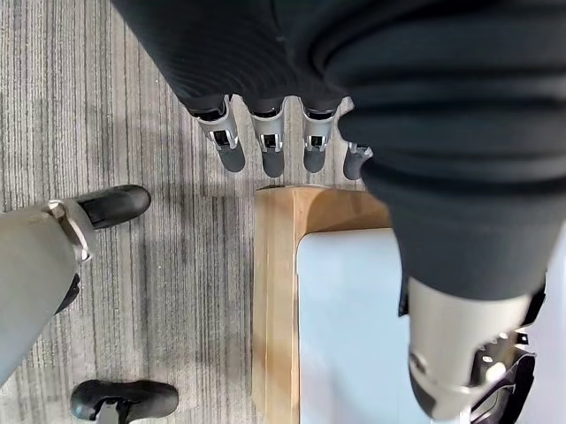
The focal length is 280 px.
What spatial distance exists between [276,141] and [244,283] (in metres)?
0.508

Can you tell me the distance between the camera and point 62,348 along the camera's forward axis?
19.43 inches

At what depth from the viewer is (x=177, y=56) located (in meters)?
0.069

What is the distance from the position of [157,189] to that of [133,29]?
21.04 inches

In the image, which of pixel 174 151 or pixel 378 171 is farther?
pixel 174 151

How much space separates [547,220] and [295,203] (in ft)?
1.487

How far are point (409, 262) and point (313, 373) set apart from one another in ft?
1.440

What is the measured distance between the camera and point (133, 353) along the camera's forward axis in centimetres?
53.8

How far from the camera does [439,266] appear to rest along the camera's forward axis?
61mm

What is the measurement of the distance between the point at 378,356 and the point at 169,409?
0.456 metres

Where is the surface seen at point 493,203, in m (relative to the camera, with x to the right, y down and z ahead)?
(0.037, -0.004, 0.050)

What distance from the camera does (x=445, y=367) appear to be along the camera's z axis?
0.233 feet

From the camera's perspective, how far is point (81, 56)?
50.3 centimetres

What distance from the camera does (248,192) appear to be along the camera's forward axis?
0.630m

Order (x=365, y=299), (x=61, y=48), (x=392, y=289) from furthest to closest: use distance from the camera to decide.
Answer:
(x=61, y=48), (x=365, y=299), (x=392, y=289)

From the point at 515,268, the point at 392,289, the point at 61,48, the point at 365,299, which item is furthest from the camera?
the point at 61,48

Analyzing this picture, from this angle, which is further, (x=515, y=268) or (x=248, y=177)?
(x=248, y=177)

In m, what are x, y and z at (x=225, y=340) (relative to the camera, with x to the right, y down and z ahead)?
(-0.141, 0.249, 0.613)

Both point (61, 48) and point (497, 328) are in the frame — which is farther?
point (61, 48)

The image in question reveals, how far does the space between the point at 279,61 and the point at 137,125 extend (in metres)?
0.573

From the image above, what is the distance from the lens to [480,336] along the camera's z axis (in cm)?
6.4

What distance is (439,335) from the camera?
0.225ft

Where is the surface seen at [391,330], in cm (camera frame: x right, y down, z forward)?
(11.4, 11.5, 30.9)
